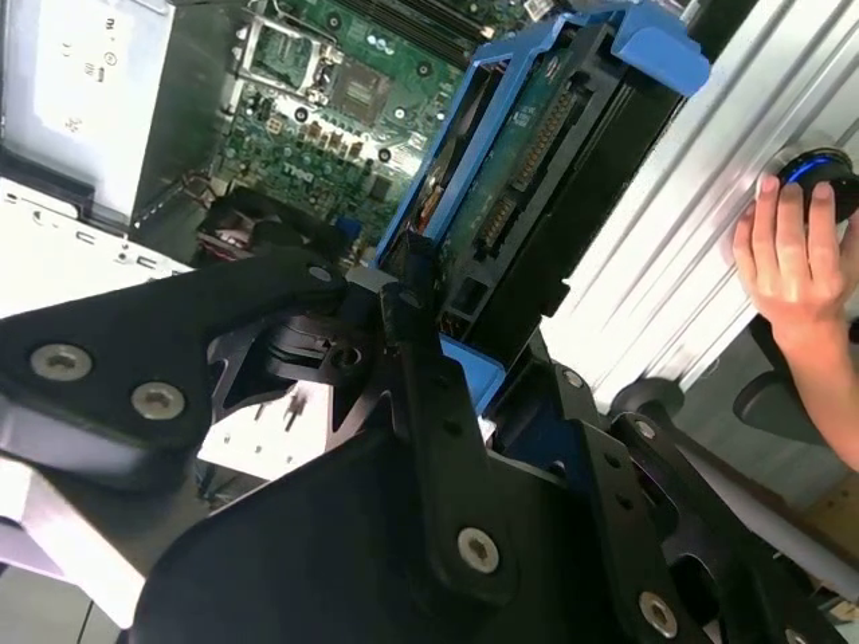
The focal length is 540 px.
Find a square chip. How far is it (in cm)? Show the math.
Location: (363, 87)
Edge pixels: (337, 80), (384, 104)
Apparent size = √((384 − 337)² + (104 − 80)²) = 53 px
Real size ≈ 4.0 cm
Depth = focal length × real size ÷ apparent size = 540 × 4.0 ÷ 53 = 40.8 cm
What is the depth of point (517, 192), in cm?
12.0
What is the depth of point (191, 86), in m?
0.339
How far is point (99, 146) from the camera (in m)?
0.308
